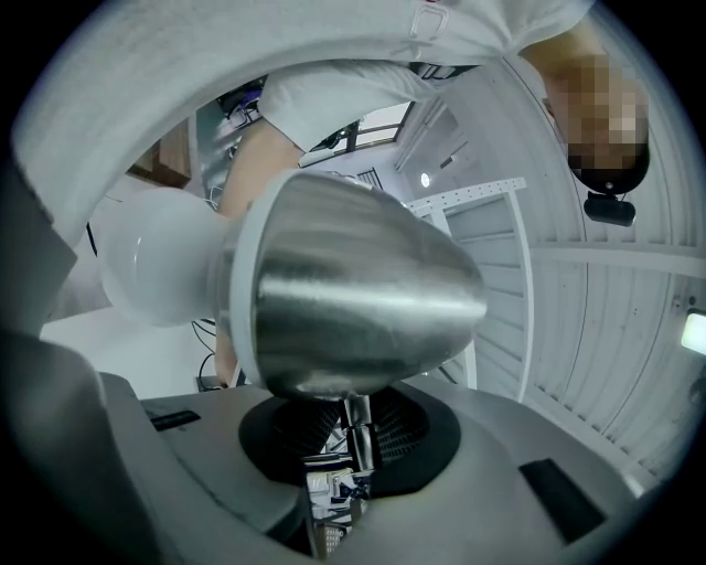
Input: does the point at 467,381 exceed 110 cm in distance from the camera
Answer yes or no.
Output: no
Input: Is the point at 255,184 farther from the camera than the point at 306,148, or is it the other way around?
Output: point at 306,148
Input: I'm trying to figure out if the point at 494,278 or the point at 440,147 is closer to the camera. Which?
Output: point at 494,278
